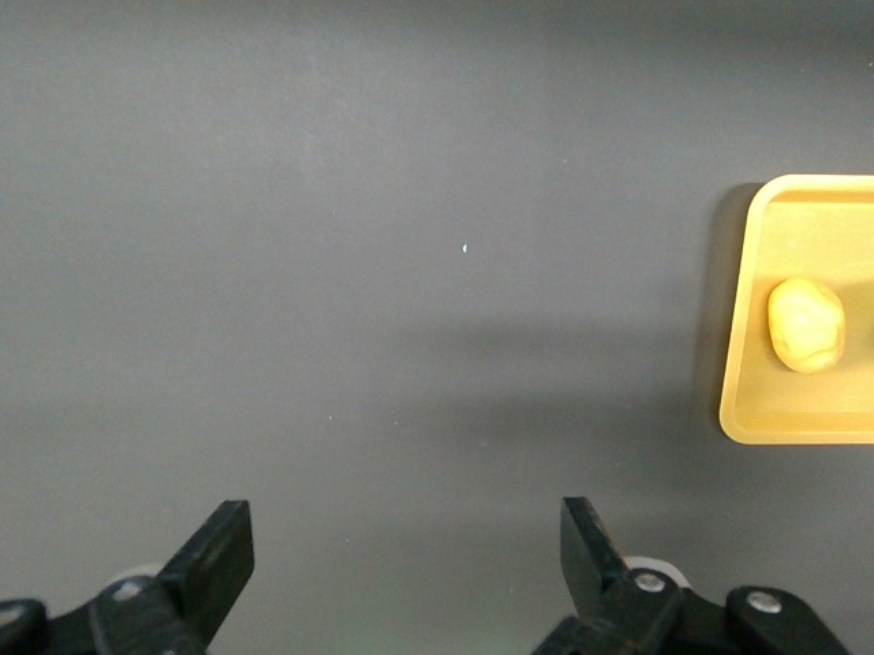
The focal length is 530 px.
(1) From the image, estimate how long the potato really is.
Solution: 8.9 cm
